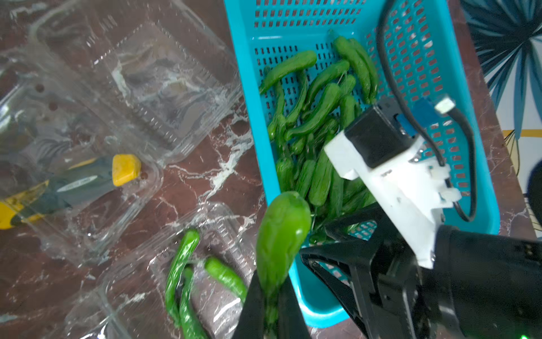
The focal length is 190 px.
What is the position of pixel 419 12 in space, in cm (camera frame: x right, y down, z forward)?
(19.8, -19.5, 25.1)

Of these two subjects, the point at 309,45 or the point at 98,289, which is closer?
the point at 98,289

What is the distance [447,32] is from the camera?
0.233 meters

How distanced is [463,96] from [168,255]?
40.2 cm

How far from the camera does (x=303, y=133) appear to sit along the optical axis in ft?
0.878

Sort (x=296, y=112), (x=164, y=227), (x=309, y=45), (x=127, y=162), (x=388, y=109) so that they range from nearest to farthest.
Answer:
(x=388, y=109)
(x=127, y=162)
(x=164, y=227)
(x=296, y=112)
(x=309, y=45)

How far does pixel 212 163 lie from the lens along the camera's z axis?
25.1 cm

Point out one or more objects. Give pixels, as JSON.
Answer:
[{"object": "held pepper", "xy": [283, 234]}]

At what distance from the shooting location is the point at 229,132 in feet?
0.852

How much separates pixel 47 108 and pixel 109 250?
166mm

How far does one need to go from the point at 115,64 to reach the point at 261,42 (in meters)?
0.193

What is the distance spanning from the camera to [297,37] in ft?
0.967

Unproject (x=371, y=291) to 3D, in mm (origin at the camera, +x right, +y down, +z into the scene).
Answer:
(68, 76, 126)

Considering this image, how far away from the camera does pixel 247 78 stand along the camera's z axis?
178mm

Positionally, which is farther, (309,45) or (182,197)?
(309,45)

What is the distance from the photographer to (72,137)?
218mm

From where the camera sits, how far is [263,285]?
7.8cm

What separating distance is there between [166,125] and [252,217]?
15.8 cm
